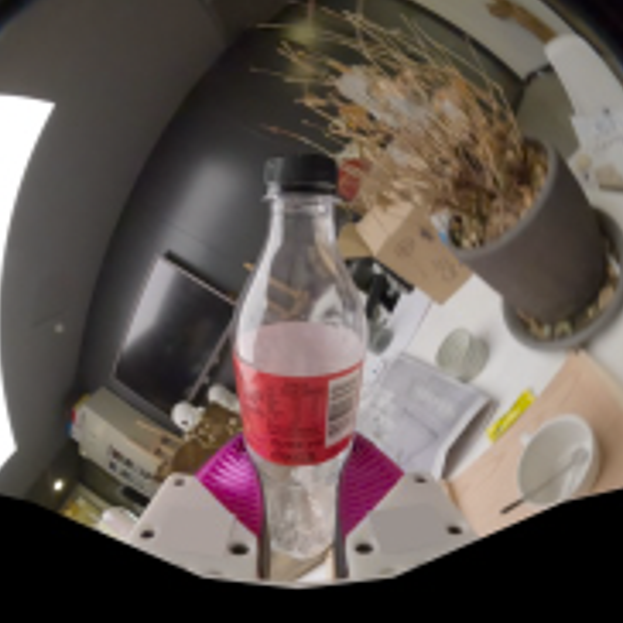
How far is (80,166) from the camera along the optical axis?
1.383 metres

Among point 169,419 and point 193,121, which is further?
point 169,419

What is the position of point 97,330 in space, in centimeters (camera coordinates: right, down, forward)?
(-231.6, 19.5, 263.4)

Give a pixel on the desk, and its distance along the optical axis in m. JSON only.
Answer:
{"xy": [487, 340], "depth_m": 0.472}

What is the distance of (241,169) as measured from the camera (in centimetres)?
217.9

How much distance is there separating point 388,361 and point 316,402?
69.4 centimetres

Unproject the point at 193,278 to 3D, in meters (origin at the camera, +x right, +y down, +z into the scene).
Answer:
(-0.975, -0.273, 2.336)

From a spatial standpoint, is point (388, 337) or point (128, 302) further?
point (128, 302)

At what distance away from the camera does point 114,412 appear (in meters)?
2.685

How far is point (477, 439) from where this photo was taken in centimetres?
36.7

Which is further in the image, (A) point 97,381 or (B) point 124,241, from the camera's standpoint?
(A) point 97,381

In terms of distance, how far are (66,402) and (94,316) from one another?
1467mm

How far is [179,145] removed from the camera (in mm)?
2130

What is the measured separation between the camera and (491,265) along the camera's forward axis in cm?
29.0

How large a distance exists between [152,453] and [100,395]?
0.943 metres

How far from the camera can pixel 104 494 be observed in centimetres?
400.0

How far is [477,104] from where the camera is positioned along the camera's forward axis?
0.248 m

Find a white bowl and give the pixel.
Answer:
(556, 460)

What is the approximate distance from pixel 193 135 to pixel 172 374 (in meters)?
2.217
